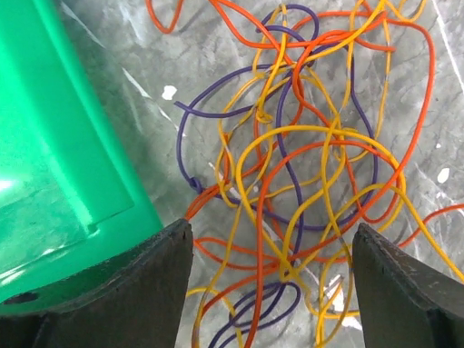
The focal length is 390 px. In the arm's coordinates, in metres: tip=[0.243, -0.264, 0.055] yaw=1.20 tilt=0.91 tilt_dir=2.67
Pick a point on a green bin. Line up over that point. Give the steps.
Green bin: at (28, 205)
Where the gripper would land: (265, 222)
Gap right in the image ≈ -0.106 m
Gap up in the image ≈ 0.006 m
Image right, in the arm's axes = (cos(yaw), sin(yaw)) = (cos(1.20), sin(1.20)) = (0.362, 0.932)
Image up, in the arm's axes = (-sin(yaw), cos(yaw)) = (-0.932, 0.362)
Move = gap right × image right + gap up × image up = -0.106 × (0.362, 0.932) + 0.006 × (-0.932, 0.362) = (-0.044, -0.097) m
New position = tip + move = (0.243, -0.264) + (-0.044, -0.097) = (0.199, -0.361) m
Length of the move = √((-0.044)² + (-0.097)²) = 0.107 m
Lined up already (within 0.02 m)? 0.107 ≥ 0.02, so no
